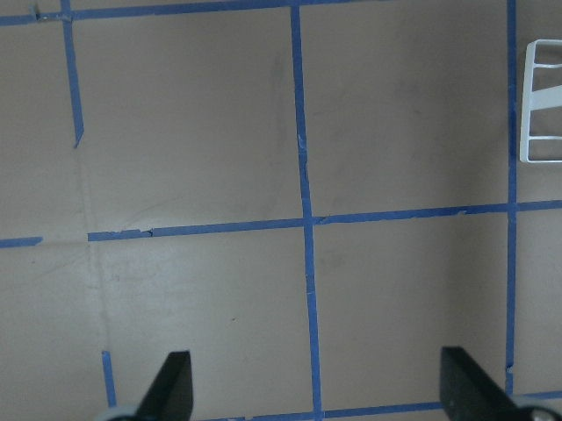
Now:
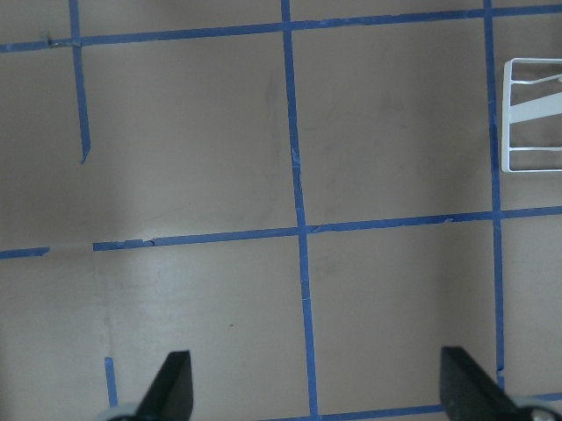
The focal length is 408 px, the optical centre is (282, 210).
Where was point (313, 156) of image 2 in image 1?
[320, 143]
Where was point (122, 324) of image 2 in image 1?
[119, 317]
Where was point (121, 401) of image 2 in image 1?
[119, 397]
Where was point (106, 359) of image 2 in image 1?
[103, 353]
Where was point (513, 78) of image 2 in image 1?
[536, 61]
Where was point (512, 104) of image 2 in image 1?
[534, 90]
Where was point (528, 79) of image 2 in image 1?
[552, 62]
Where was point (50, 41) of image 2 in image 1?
[38, 15]
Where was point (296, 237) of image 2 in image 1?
[301, 228]
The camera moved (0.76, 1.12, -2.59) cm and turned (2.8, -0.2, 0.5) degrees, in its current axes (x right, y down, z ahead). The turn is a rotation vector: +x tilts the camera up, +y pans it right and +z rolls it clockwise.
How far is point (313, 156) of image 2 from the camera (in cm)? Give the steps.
Match in image 1: (320, 143)
Lens distortion: small
Without the rotation = (320, 143) rotated by (-2.8, 0.2, -0.5) degrees = (321, 163)
Shift in x = 321 - 313 = 8 px, too small to triangulate
Depth by eye ≈ 48.5 cm
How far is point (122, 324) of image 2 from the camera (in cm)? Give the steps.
Match in image 1: (119, 317)
Lens distortion: small
Without the rotation = (119, 317) rotated by (-2.8, 0.2, -0.5) degrees = (119, 340)
Shift in y = 340 - 324 = 16 px
Pixels from centre = 340 - 210 = 130 px
Depth = (focal length · move down - pixels from centre · move ahead) / shift = (408 · 1.12 - 130 · (-2.59)) / 16 = (456.96 - (-336.7)) / 16 = 793.66 / 16 = 49.6 cm
